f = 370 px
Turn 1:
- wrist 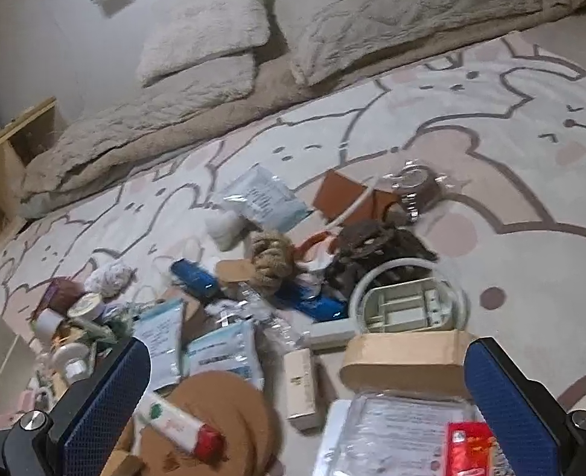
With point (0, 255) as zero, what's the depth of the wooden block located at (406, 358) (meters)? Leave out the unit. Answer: -0.642
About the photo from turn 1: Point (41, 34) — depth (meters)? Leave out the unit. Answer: 1.021
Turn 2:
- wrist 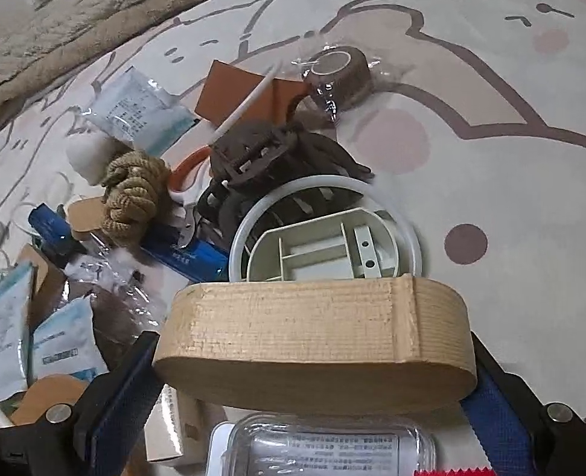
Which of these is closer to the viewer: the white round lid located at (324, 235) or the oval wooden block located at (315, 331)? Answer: oval wooden block
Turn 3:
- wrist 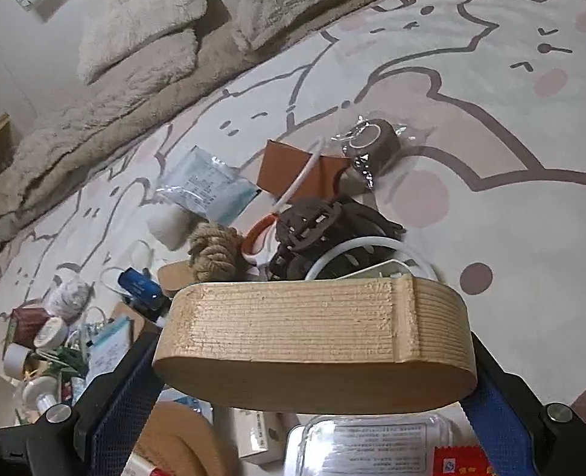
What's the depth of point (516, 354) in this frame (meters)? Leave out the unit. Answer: 0.151
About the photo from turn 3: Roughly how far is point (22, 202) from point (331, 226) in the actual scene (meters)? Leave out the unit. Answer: 0.965
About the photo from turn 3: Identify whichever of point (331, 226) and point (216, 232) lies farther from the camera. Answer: point (216, 232)
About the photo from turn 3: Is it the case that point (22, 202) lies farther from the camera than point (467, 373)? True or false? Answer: True
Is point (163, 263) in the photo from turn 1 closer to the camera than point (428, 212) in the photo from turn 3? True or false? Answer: False
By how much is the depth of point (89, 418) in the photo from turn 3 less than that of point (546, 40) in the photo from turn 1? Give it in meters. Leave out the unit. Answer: 0.422
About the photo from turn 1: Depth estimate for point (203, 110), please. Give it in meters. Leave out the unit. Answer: 0.817
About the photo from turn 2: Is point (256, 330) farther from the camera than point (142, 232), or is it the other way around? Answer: point (142, 232)
